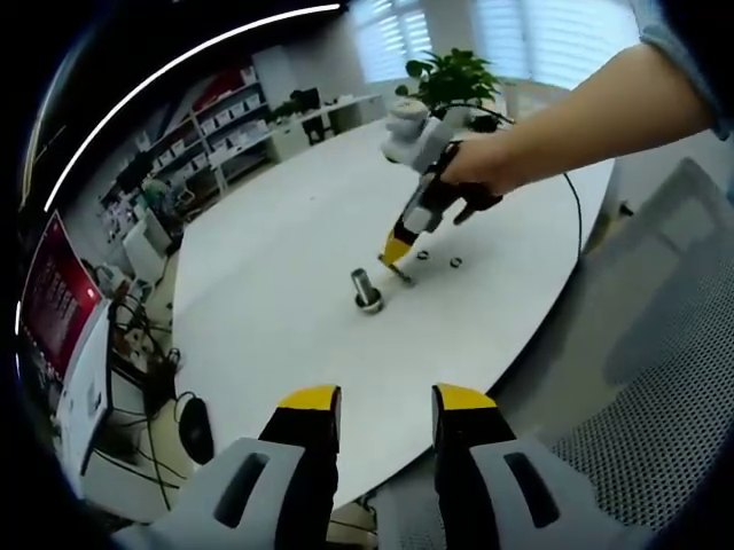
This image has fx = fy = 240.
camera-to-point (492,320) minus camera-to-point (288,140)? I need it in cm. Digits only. -218.8
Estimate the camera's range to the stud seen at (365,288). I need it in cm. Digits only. 30.5
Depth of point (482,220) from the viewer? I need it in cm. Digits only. 41.4
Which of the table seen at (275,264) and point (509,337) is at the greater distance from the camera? table seen at (275,264)
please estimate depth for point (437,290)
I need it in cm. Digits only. 33.5
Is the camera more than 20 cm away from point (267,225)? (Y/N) Y.
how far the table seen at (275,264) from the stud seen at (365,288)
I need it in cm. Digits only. 25.4
